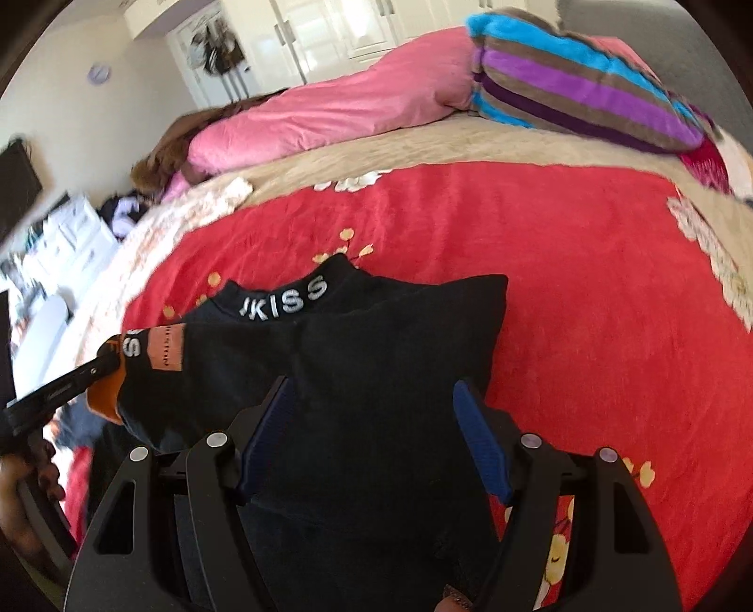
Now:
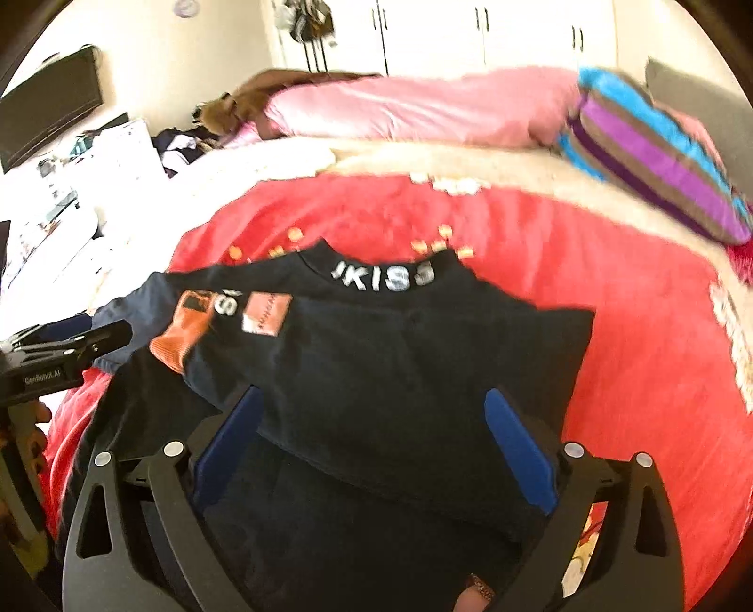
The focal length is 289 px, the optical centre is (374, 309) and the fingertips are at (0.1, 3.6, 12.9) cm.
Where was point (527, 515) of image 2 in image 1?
[452, 525]
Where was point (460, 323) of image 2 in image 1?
[348, 320]
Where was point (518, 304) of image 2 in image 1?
[417, 287]
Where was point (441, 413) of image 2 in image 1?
[340, 423]
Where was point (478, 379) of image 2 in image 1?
[379, 377]
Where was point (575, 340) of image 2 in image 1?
[489, 310]
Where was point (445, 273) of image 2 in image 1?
[338, 281]
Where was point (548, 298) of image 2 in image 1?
[458, 272]
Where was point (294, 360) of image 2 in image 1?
[204, 392]
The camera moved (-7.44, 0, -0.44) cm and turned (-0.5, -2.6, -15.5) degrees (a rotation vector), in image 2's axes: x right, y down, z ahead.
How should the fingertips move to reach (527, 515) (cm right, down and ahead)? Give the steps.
Same point in image 1: (452, 525)
Lens distortion: too large to triangulate
Estimated depth ≈ 11.5 cm
Right of the camera ≈ 8.7 cm
Down from the camera ≈ 11.7 cm
Offset = (right, down, depth) − fingertips = (8.7, 11.7, 11.5) − (0.1, 3.6, 12.9) = (8.6, 8.1, -1.4) cm
Between the fingers? no
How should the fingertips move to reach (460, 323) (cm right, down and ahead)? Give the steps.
Same point in image 1: (348, 320)
Lens distortion: small
Corrected for the turn = (348, 320) rotated by (0.5, 2.6, 15.5) degrees = (359, 312)
Disparity in x = 359 − 460 = -101 px
Pixels from centre = 359 − 374 = -15 px
Depth = (focal length × move right − pixels from centre × move ahead) / disparity = (289 × (-7.44) − (-15) × (-0.44)) / (-101) = (-2150.16 − 6.6) / (-101) = -2156.76 / (-101) = 21.4 cm
Right of the camera ≈ 6.6 cm
Down from the camera ≈ 1.1 cm
Offset = (right, down, depth) − fingertips = (6.6, 1.1, 21.4) − (0.1, 3.6, 12.9) = (6.5, -2.5, 8.5) cm
Between the fingers? no
